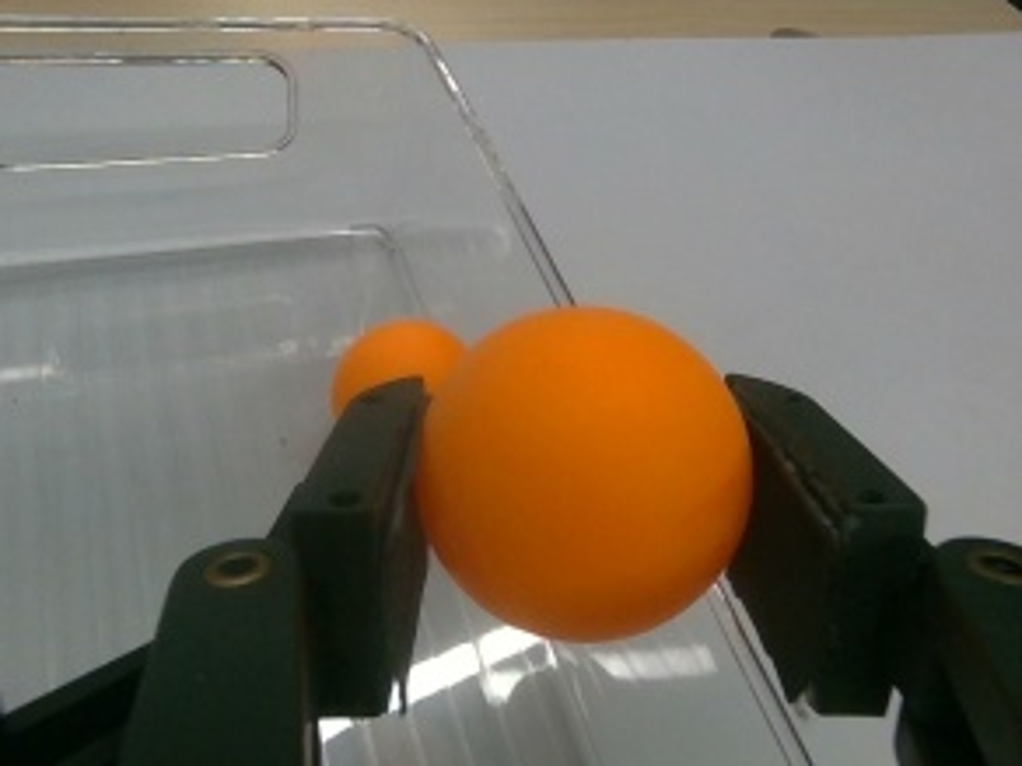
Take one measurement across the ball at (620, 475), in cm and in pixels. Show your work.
Real size: about 3.4 cm
Edge pixels: (421, 475), (750, 475)
Apparent size = 750 - 421 = 329 px
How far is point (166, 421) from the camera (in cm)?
20.9
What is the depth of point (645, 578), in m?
0.074
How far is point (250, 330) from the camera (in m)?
0.233
